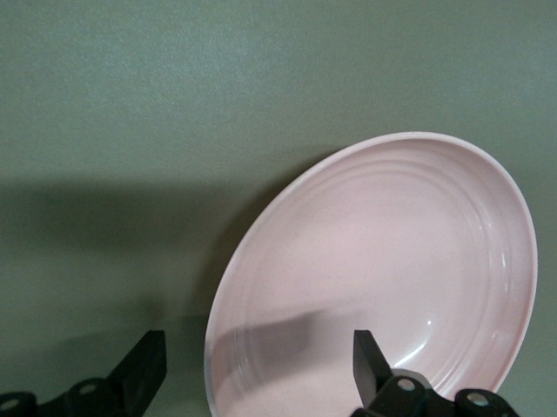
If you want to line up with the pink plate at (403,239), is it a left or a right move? right
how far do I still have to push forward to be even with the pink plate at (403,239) approximately 1.0 inches
